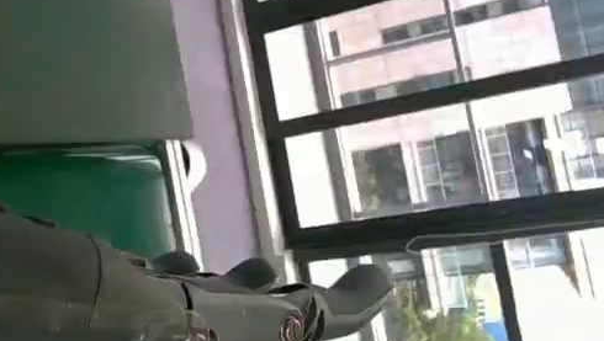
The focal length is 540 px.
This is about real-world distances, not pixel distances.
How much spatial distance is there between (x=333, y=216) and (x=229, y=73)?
828mm

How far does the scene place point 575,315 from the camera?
7.792 ft

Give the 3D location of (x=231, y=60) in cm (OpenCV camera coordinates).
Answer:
(-31.6, -48.5, 232.0)

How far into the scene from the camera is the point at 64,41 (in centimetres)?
48.6

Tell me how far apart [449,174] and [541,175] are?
14.41 inches

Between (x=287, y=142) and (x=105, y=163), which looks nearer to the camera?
(x=105, y=163)

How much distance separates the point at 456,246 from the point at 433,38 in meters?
0.913

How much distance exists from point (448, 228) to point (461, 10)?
3.098ft

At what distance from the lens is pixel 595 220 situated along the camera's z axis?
2.217m

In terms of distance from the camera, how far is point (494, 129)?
7.683ft

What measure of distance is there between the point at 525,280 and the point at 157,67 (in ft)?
7.213

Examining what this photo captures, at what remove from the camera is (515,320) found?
2.384 metres

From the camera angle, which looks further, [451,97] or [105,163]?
[451,97]

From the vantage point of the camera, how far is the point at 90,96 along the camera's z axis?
0.508 m

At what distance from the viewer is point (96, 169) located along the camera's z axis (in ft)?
1.974

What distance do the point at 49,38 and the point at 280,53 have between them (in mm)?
2150

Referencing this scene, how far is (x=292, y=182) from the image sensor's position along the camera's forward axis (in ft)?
8.431

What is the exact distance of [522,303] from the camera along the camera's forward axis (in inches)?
95.10

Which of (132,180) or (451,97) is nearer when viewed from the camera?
(132,180)

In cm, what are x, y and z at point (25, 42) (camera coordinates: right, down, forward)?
(-24.0, -11.1, 43.9)

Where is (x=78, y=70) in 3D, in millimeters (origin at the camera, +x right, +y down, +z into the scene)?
(-217, -96, 497)
